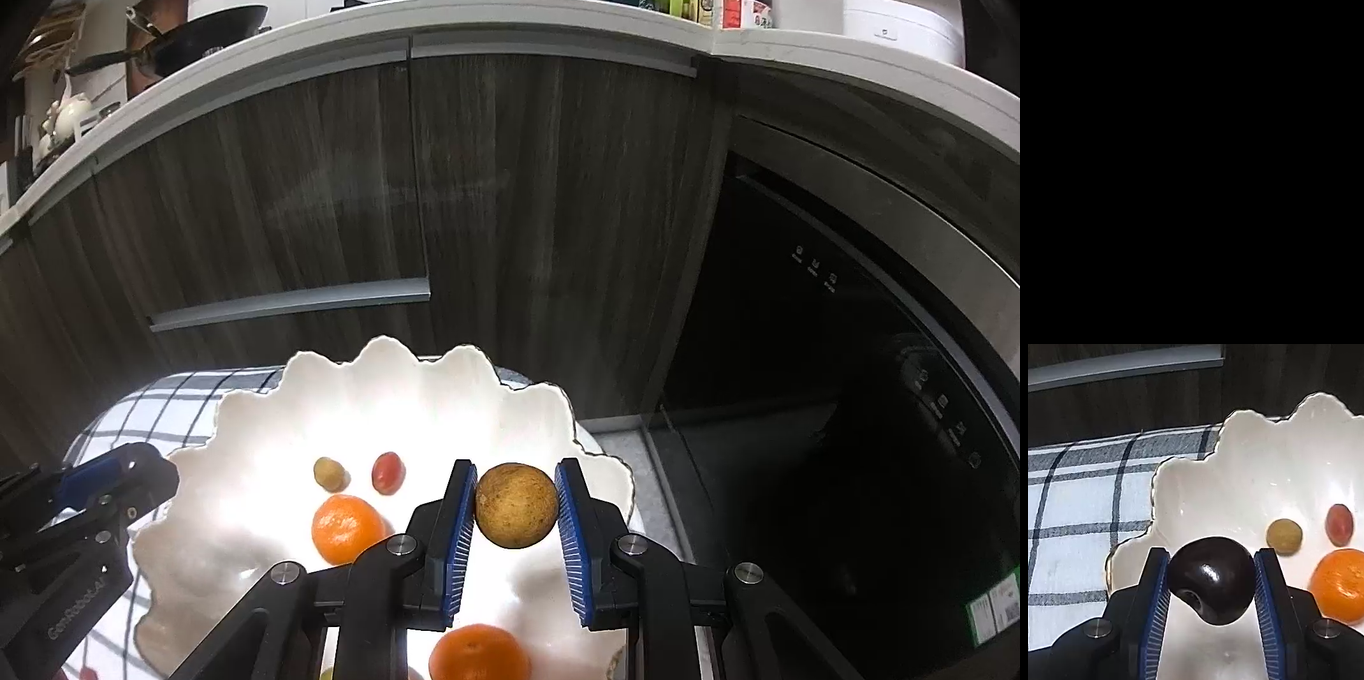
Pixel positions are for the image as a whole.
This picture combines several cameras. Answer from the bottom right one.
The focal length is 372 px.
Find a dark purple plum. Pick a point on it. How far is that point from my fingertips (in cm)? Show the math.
Where the fingertips would meet: at (1210, 561), depth ≈ 13.1 cm
Dark purple plum: at (1211, 589), depth ≈ 10.9 cm
Ahead = object depth - fingertip depth = 10.9 - 13.1 = -2.2 cm
Right of the fingertips ≈ 0.0 cm
Down from the fingertips ≈ 0.3 cm
Total distance = √(ahead² + right² + down²) = √((-2.2)² + 0.0² + 0.3²) = 2.2 cm
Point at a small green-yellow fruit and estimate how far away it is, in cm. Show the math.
Pixel: (1284, 535)
Edges: (1266, 537), (1303, 537)
Apparent size = 1303 - 1266 = 37 px
Physical size ≈ 2.4 cm
Distance = focal length · physical size / apparent size = 372 · 2.4 / 37 = 24.1 cm
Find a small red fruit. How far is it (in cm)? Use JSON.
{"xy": [1338, 520], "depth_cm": 23.9}
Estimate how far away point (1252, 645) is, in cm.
19.8
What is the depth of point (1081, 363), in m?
0.508
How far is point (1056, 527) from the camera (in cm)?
25.6
